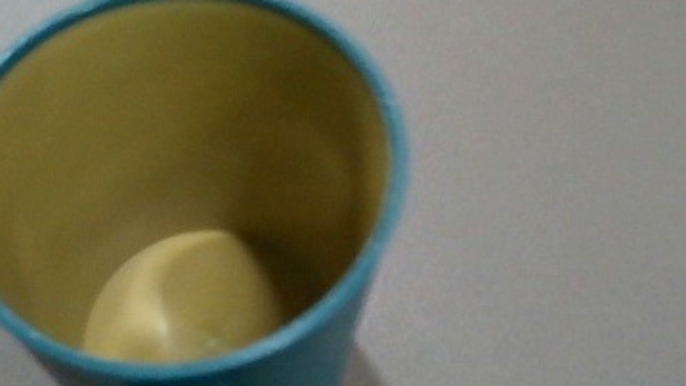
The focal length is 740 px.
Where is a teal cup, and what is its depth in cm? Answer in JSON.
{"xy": [174, 167], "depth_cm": 18.8}
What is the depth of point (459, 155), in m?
0.24
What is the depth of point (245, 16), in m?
0.15
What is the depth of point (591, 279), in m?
0.21
